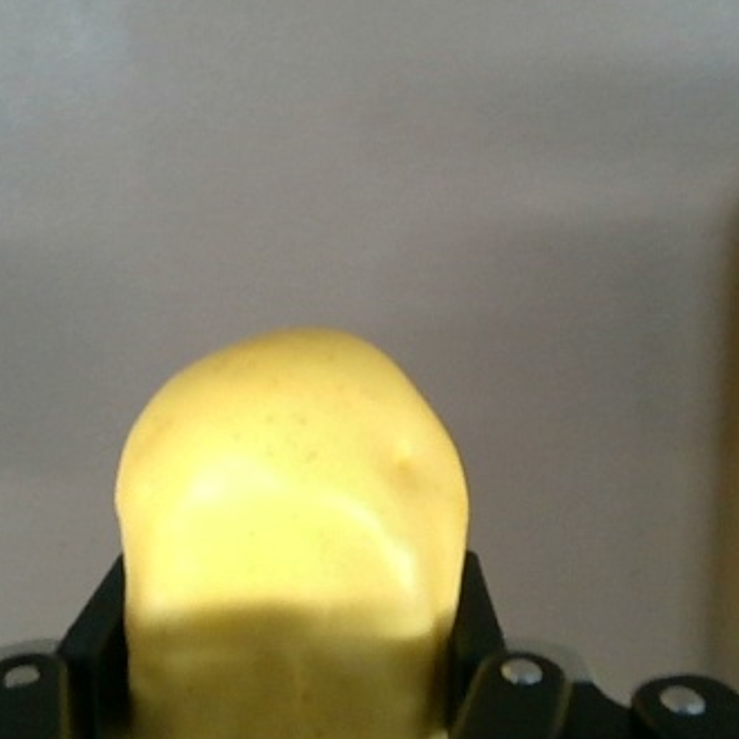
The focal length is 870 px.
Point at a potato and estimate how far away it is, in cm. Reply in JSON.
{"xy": [292, 507], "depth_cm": 13.1}
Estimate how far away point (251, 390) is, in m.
0.142
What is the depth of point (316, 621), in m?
0.130
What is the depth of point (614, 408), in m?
0.353
